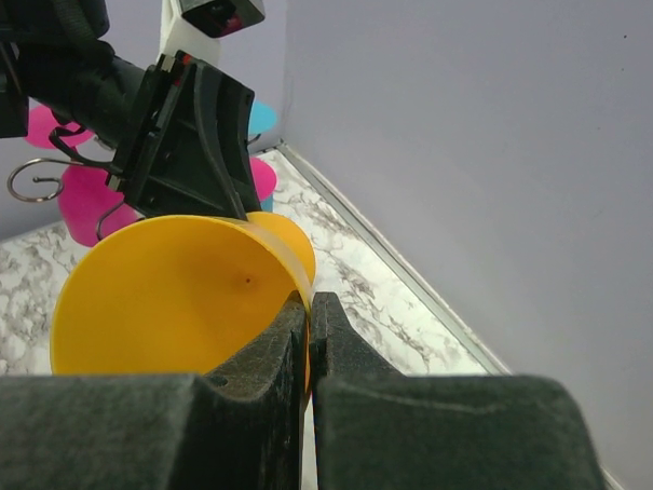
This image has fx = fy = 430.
Q1. How far is the spot at column 126, row 256 away from the spot at column 439, row 397, in inches?
A1. 5.6

Q2. Please determine how far apart the spot at column 146, row 58 and the spot at column 358, row 53 are. (in inches)
A2. 14.2

Q3. Camera-to-spot at column 104, row 315 range, in inches?
A3. 6.0

Q4. Tell me the distance from the camera to the spot at column 580, row 261. (in inches)
A4. 21.5

Q5. What's the camera depth reading for the spot at column 358, row 53, in inches?
A5. 28.5

